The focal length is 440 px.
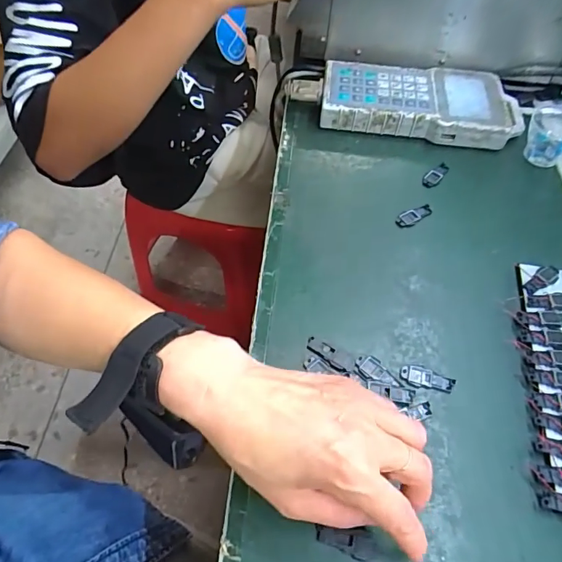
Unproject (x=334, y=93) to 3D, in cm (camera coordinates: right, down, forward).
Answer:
(5.8, -20.6, 48.8)

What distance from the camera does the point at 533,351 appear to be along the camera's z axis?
13.72 inches

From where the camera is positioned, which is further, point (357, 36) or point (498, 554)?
point (357, 36)

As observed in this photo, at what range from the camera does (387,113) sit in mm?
477

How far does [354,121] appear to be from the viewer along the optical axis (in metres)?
0.487

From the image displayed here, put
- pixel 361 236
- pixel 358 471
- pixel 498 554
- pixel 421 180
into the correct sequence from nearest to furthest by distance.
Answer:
1. pixel 358 471
2. pixel 498 554
3. pixel 361 236
4. pixel 421 180

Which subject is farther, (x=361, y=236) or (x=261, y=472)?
(x=361, y=236)

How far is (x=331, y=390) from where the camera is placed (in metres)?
0.260

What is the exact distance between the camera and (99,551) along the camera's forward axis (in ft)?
1.139

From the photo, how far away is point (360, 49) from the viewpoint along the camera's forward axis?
1.775 feet

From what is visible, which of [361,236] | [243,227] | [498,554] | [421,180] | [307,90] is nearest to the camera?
[498,554]

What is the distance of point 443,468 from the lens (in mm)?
305

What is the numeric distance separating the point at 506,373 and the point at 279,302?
0.606ft

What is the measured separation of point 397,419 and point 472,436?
0.311 feet

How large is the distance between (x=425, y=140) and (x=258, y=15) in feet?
1.567

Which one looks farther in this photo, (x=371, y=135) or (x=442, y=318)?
(x=371, y=135)

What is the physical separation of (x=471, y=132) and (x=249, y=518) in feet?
1.398

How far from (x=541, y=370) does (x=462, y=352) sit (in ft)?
0.190

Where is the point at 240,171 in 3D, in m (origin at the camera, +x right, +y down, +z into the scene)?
(-0.063, -0.170, 0.693)

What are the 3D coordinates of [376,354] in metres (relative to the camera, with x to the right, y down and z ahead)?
(0.074, 0.057, 0.347)

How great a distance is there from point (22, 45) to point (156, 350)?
368mm

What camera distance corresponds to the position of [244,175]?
697 mm

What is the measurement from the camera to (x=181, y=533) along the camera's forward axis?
0.425 meters
